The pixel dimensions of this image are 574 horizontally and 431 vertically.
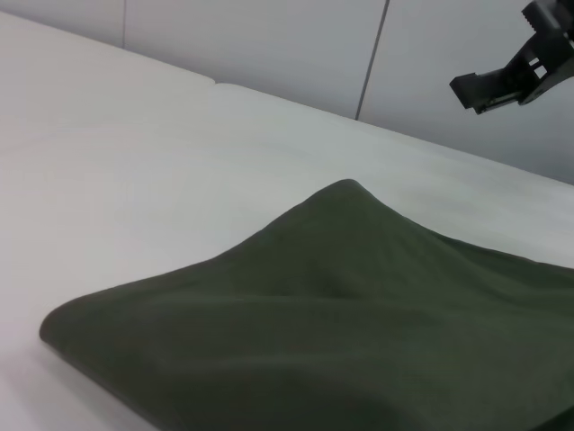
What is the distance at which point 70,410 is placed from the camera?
0.813 ft

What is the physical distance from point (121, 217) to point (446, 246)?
9.86 inches

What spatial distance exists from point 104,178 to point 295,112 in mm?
328

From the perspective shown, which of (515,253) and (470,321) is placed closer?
(470,321)

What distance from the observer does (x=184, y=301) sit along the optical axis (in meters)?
0.315

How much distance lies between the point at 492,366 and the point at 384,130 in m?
0.455

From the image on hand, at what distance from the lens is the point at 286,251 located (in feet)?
1.256

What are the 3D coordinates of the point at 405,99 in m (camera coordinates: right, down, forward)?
(0.163, -0.160, 0.761)

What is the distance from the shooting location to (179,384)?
0.259 metres

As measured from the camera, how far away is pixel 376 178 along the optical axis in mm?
571

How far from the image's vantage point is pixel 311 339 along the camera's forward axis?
0.307 meters

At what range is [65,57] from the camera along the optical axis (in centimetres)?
74.8

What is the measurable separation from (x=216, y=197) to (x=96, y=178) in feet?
0.323

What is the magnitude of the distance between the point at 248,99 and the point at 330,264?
414 millimetres

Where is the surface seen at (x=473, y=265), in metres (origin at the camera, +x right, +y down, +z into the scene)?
(0.144, 0.039, 0.426)

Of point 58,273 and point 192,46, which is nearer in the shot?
point 58,273

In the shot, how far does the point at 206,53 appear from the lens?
83.6 centimetres

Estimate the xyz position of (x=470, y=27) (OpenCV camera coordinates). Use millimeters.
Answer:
(229, -236, 699)

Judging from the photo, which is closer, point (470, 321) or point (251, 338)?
point (251, 338)

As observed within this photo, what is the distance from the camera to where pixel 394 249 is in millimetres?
408

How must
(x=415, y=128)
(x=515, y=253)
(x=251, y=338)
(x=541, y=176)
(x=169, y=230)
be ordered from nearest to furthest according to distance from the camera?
(x=251, y=338)
(x=169, y=230)
(x=515, y=253)
(x=541, y=176)
(x=415, y=128)

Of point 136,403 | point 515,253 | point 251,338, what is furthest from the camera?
point 515,253

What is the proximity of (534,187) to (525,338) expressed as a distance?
331 millimetres
